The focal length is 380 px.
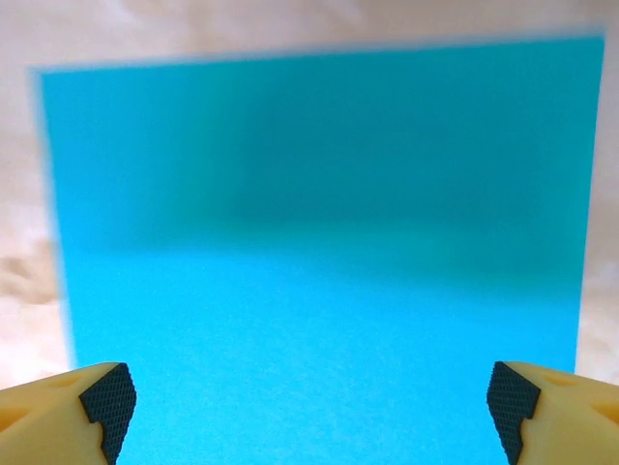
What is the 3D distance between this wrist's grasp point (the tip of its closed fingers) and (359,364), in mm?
50

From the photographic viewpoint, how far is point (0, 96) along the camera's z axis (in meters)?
0.14

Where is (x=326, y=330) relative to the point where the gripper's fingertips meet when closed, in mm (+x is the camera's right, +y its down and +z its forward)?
(5, -1, 45)

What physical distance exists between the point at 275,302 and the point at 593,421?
0.10 metres

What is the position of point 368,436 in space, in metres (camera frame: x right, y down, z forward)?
(0.022, 0.076, 0.143)

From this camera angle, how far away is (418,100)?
0.12m

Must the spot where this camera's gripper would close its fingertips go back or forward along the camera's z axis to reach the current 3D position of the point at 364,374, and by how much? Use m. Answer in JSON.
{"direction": "forward", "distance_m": 0.046}

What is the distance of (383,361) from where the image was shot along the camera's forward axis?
0.14 meters

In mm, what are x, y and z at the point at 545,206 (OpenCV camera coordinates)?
(77, -10, 122)

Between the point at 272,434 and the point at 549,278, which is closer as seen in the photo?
the point at 549,278

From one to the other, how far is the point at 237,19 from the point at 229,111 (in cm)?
3.0

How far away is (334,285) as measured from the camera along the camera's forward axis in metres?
0.14

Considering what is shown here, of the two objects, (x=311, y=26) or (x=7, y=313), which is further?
(x=7, y=313)

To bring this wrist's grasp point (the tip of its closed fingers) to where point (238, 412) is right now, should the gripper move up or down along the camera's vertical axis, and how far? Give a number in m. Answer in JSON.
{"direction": "down", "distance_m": 0.033}

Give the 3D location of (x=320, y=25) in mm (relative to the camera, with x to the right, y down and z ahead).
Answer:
(4, -68, 122)

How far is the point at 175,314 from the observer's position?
14.5 cm

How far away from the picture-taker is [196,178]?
13.5 cm

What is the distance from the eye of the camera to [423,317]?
0.437ft

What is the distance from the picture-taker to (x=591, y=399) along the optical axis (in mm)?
70

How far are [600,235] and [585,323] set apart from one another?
3.0 cm

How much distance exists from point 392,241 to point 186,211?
74 mm

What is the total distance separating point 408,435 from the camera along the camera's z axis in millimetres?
141

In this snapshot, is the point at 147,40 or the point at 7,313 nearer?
the point at 147,40
